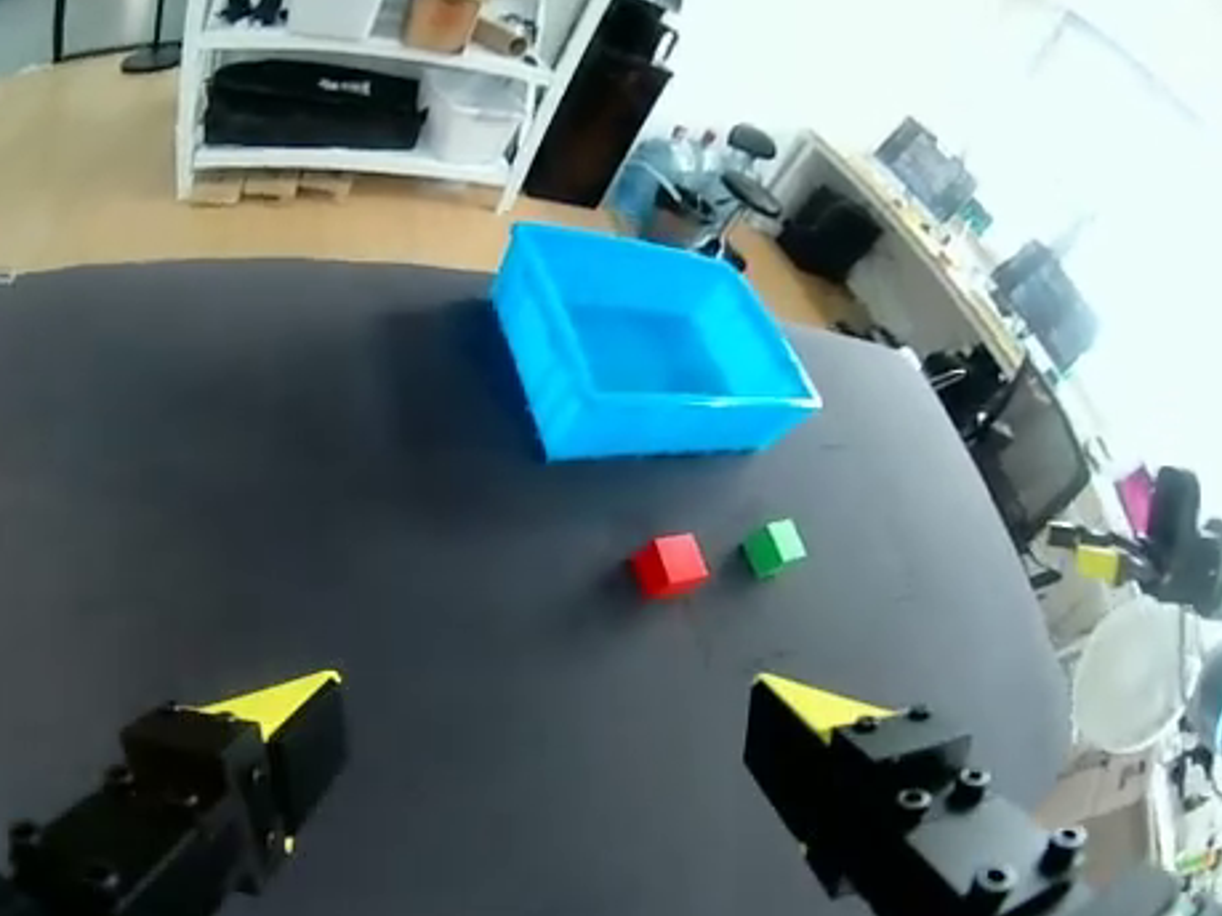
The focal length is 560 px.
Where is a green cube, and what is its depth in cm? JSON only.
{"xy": [776, 544], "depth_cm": 36.4}
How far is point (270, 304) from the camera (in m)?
0.343
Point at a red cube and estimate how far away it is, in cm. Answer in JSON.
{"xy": [669, 565], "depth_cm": 31.8}
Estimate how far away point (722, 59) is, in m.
1.790
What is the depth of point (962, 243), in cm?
210.3
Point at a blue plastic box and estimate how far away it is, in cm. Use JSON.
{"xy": [645, 347], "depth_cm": 46.2}
